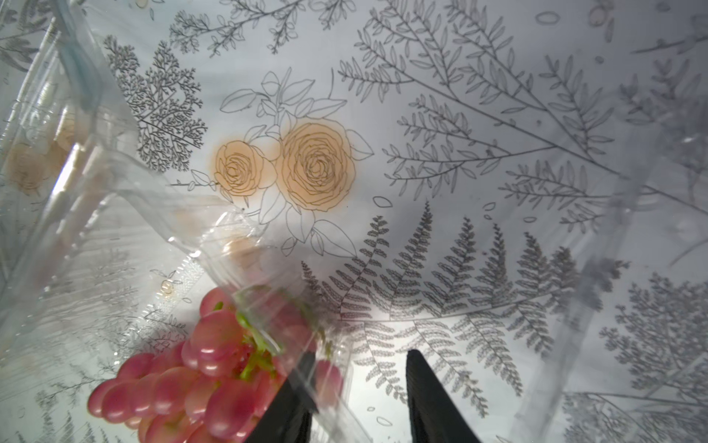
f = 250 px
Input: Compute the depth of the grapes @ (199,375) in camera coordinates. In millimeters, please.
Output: 111
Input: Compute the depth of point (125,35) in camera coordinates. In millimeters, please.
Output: 128
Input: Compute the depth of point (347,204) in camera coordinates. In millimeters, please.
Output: 120
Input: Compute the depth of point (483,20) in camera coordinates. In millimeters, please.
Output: 99
